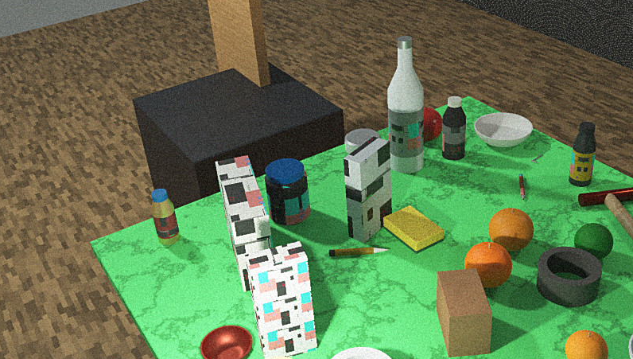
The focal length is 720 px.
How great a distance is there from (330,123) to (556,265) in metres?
1.344

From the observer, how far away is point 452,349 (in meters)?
1.124

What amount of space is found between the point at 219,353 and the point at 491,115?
2.946 feet

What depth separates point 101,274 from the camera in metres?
2.777

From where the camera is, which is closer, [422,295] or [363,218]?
[422,295]

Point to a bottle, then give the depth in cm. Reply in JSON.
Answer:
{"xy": [583, 155], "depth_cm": 145.6}

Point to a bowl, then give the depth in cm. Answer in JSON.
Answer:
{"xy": [227, 346], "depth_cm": 118.9}

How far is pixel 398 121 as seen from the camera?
5.017 ft

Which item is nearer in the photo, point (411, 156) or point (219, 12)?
point (411, 156)

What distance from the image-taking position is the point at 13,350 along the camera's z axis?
2.467 m

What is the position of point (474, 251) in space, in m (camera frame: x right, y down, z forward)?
(0.273, 0.125, 1.241)

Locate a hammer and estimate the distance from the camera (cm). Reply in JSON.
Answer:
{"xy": [623, 217], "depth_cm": 136.0}

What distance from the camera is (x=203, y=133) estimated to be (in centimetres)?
244.3

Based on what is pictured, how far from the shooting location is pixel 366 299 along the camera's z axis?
126.2cm

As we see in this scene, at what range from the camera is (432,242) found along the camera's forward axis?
136.4cm

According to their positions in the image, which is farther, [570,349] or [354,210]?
[354,210]

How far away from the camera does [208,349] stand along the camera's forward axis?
1175 millimetres

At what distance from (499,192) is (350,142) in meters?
0.360

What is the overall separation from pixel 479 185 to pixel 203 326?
65.8 cm

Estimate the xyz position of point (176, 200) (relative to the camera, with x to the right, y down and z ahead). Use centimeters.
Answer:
(-52.0, 7.7, 267.1)
